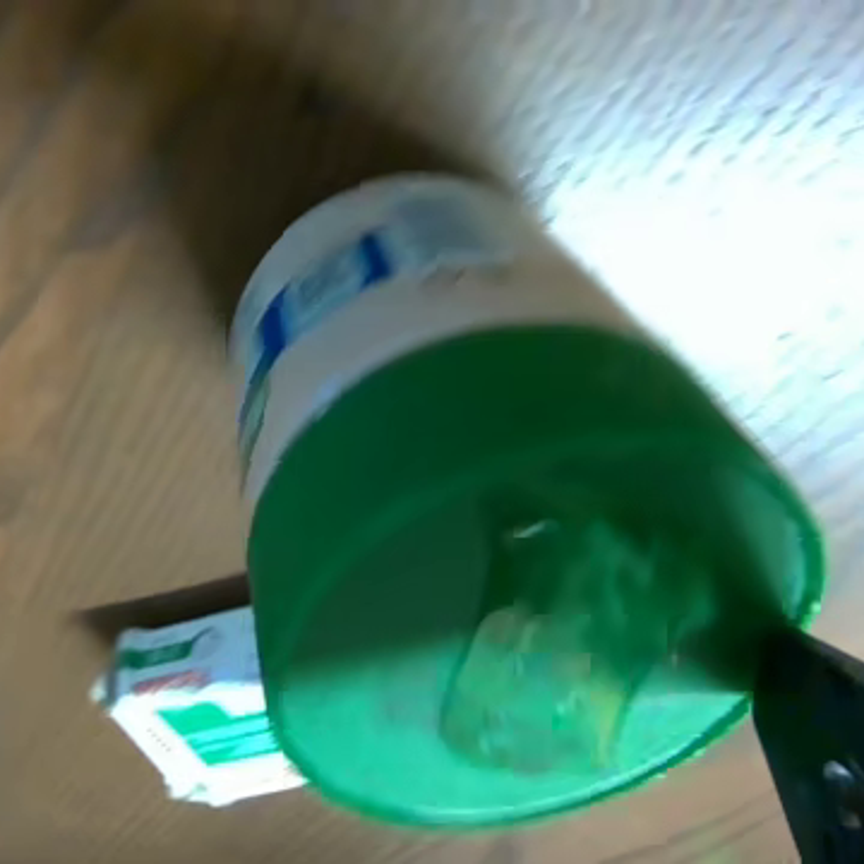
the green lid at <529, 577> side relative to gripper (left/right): right
